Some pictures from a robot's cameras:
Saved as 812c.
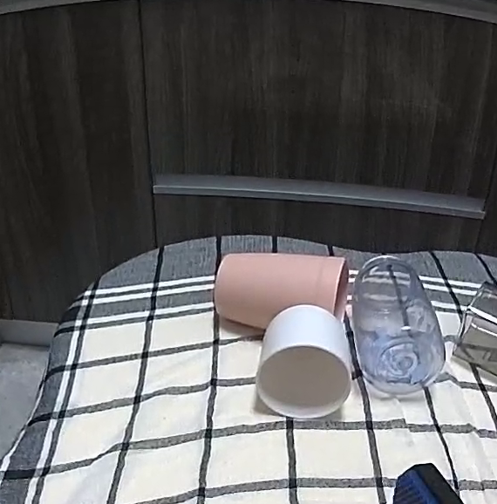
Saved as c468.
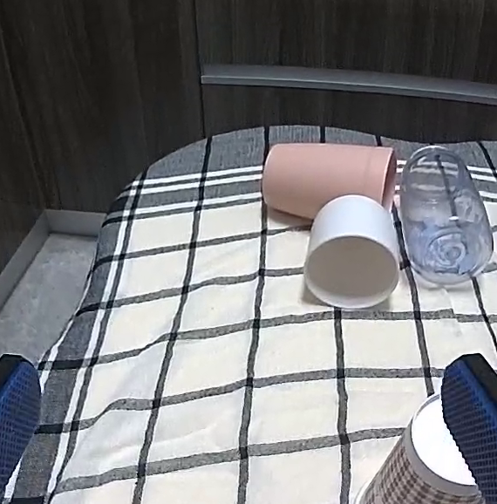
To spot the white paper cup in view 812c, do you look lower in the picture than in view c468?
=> yes
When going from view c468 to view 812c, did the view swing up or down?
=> up
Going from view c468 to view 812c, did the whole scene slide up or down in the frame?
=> down
